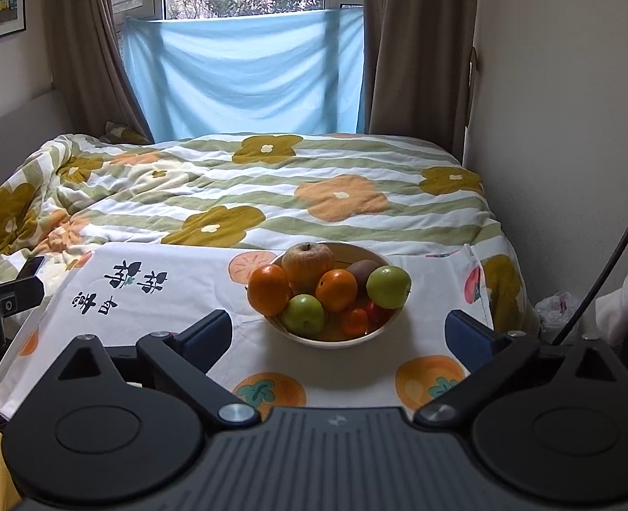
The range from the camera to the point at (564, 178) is 764 mm.
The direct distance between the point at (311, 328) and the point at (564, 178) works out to 852 mm.
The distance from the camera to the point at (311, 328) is 405 mm.
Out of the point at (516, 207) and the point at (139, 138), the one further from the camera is the point at (139, 138).
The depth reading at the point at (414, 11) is 1130 mm.
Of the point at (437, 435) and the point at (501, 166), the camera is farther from the point at (501, 166).
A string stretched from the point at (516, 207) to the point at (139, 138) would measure 1838 mm.
